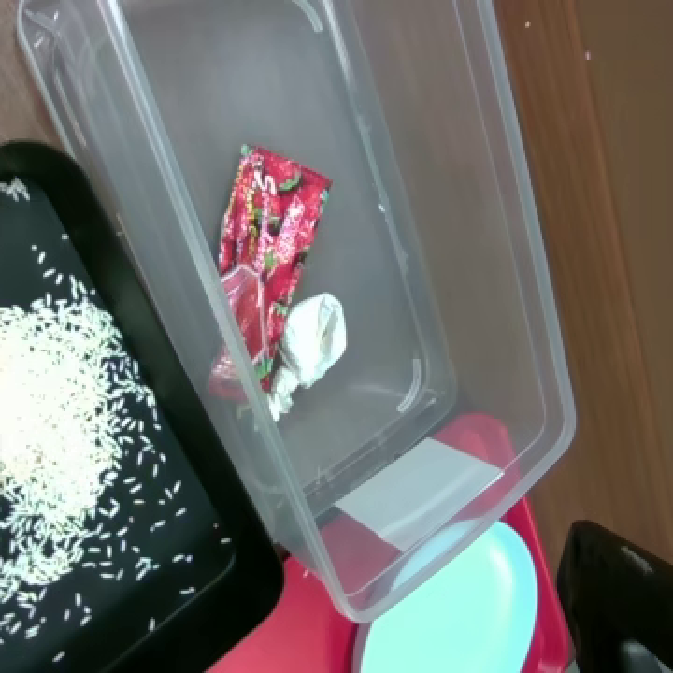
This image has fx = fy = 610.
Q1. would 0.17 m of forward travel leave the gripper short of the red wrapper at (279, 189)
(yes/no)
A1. Yes

